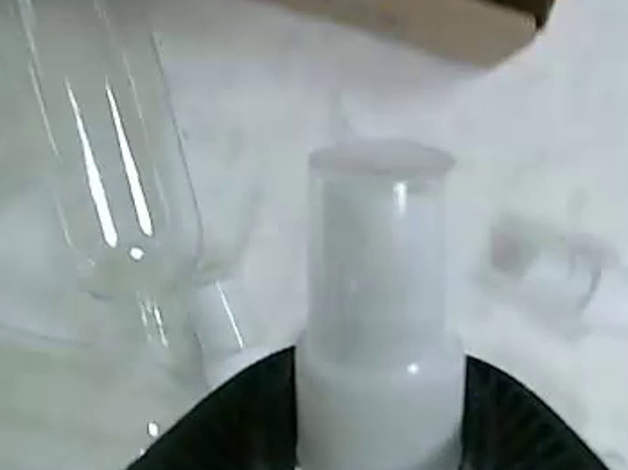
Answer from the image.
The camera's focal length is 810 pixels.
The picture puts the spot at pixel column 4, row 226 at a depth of 25.9cm.
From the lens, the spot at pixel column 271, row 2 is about 25.4cm away.
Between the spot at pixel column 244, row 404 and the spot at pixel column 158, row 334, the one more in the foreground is the spot at pixel column 244, row 404.
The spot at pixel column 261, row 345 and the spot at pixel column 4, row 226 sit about 8.4cm from each other.
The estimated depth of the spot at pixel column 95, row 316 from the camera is 25.7cm.
